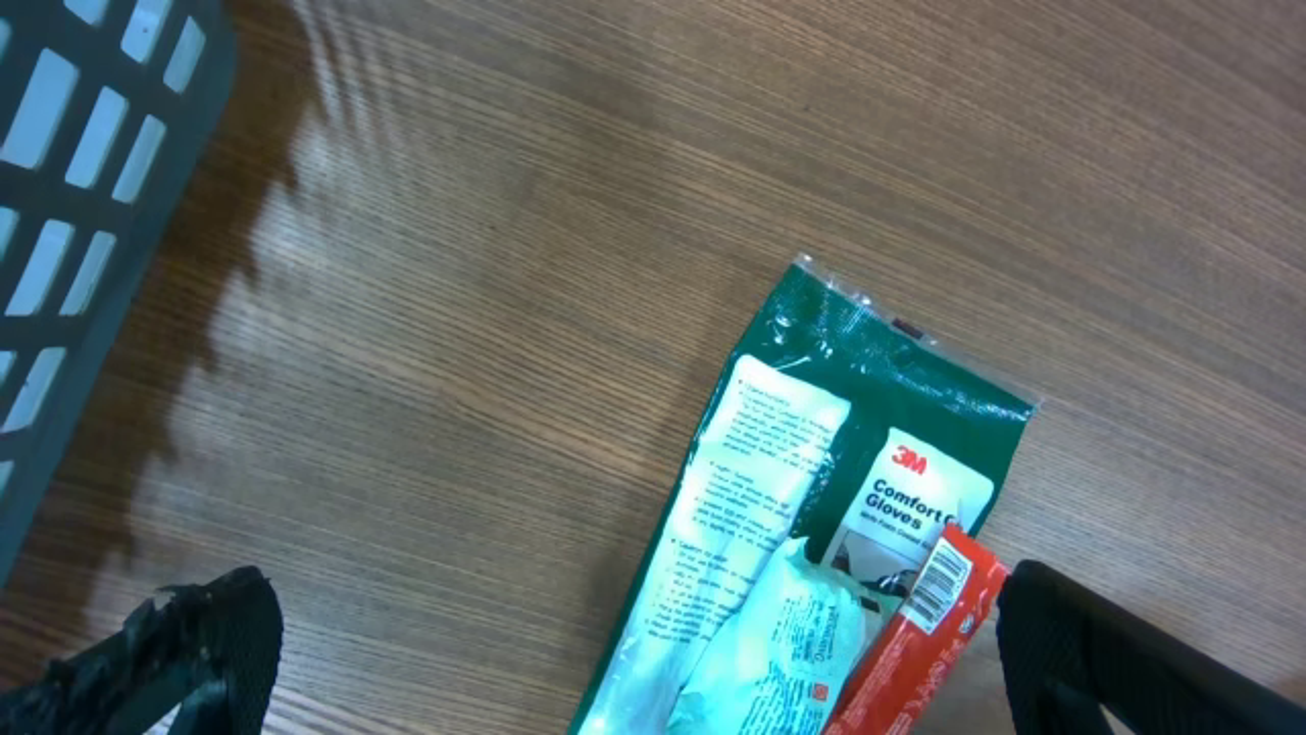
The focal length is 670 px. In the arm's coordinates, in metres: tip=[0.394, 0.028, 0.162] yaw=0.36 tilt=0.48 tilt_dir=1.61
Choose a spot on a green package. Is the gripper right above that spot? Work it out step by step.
Green package: at (854, 442)
Spot straight below the gripper: (581, 451)
Offset right in the image ≈ 0.111 m
Offset up in the image ≈ 0.004 m
Image right, in the arm's axes = (cos(yaw), sin(yaw)) = (cos(0.36), sin(0.36)) = (0.936, 0.352)
Image up, in the arm's axes = (-sin(yaw), cos(yaw)) = (-0.352, 0.936)
Move = offset right × image right + offset up × image up = 0.111 × (0.936, 0.352) + 0.004 × (-0.352, 0.936) = (0.102, 0.043) m
Target = tip + move = (0.394, 0.028) + (0.102, 0.043) = (0.496, 0.071) m
Length of the move = √(0.102² + 0.043²) = 0.111 m
Lined up (within 0.02 m)? 0.111 ≥ 0.02, so no
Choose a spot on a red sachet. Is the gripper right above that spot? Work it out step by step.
Red sachet: at (894, 682)
Spot straight below the gripper: (581, 451)
Offset right in the image ≈ 0.109 m
Offset up in the image ≈ -0.079 m
Image right, in the arm's axes = (cos(yaw), sin(yaw)) = (cos(0.36), sin(0.36)) = (0.936, 0.352)
Image up, in the arm's axes = (-sin(yaw), cos(yaw)) = (-0.352, 0.936)
Move = offset right × image right + offset up × image up = 0.109 × (0.936, 0.352) + (-0.079) × (-0.352, 0.936) = (0.130, -0.036) m
Target = tip + move = (0.394, 0.028) + (0.130, -0.036) = (0.524, -0.008) m
Length of the move = √(0.130² + (-0.036)²) = 0.135 m
Lined up (within 0.02 m)? 0.135 ≥ 0.02, so no
